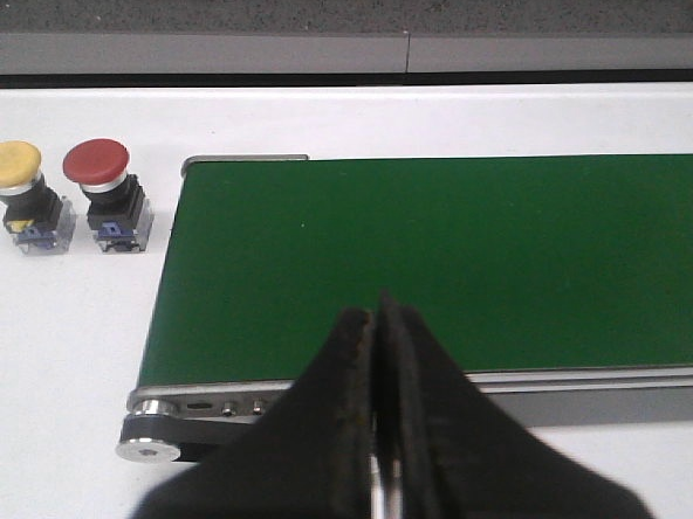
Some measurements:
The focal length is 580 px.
Say how far the tool tip is from the red button located at column 95, row 161.
[A] 29.9 cm [B] 64.4 cm
A
Is the yellow button located at column 19, row 156 at a distance of less than 10 cm from the tips of the gripper fingers?
[A] Yes [B] No
B
